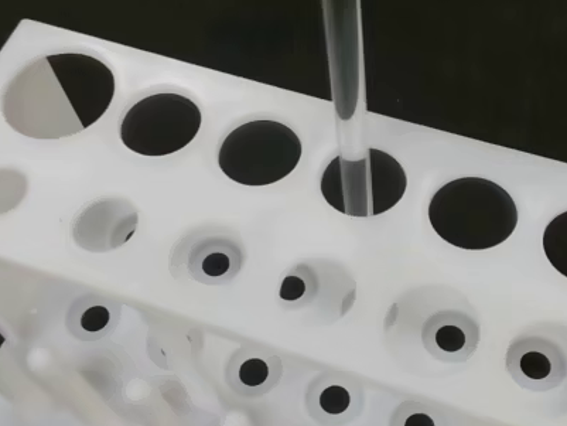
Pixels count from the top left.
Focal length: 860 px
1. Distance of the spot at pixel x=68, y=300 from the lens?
Roughly 30.0 cm.
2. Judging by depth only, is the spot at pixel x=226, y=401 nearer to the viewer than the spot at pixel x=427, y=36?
yep
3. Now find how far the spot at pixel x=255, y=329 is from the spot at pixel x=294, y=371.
I get 8.5 cm.
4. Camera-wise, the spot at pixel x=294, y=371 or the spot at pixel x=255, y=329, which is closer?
The spot at pixel x=255, y=329.
